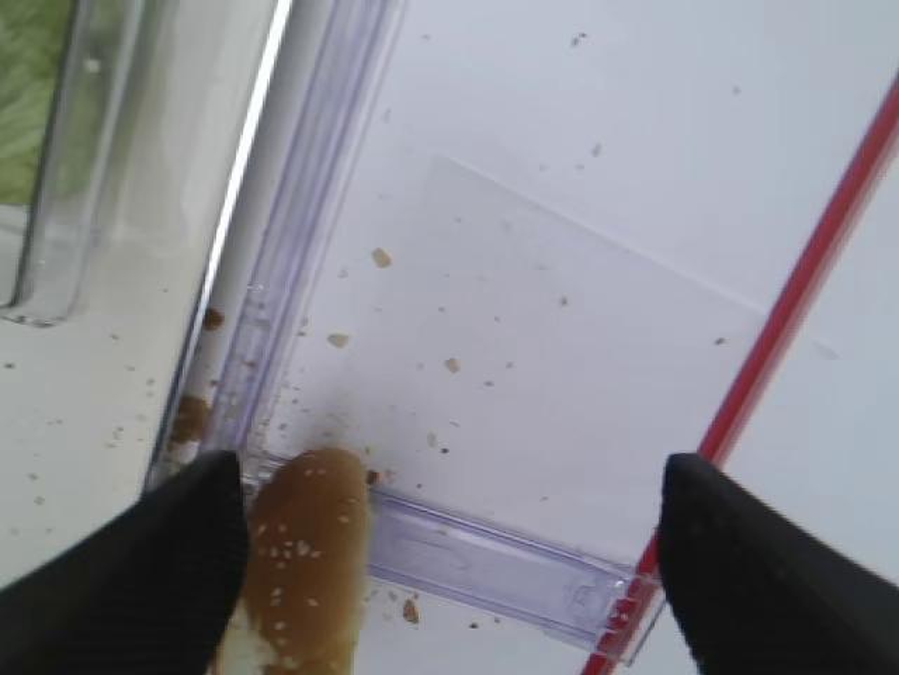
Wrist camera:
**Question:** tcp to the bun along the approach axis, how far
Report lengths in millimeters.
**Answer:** 39

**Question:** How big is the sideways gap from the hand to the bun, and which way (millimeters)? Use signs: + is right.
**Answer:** -40

